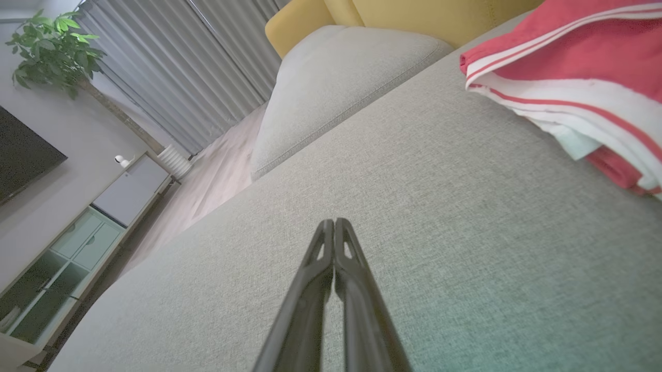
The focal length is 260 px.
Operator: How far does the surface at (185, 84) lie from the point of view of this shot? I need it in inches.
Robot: 127.5 inches
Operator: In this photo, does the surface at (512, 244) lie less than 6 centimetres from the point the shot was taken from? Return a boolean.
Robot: false
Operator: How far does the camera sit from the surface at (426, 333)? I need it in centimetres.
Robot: 13.3 centimetres
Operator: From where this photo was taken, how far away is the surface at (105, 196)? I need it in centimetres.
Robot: 205.7 centimetres
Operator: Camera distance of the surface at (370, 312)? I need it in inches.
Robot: 2.5 inches
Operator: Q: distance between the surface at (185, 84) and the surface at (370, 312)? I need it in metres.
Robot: 4.032 metres
